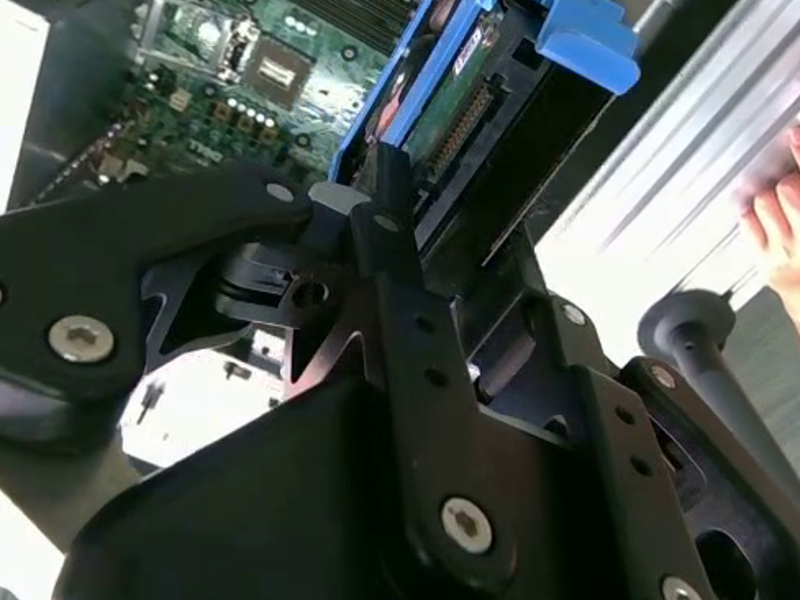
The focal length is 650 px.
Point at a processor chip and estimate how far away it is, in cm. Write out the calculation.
Pixel: (277, 72)
Edge pixels: (250, 59), (302, 86)
Apparent size = √((302 - 250)² + (86 - 59)²) = 59 px
Physical size ≈ 4.0 cm
Distance = focal length · physical size / apparent size = 650 · 4.0 / 59 = 44.1 cm
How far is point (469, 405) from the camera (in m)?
0.080
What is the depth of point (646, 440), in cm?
8.9
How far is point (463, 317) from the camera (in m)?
0.142
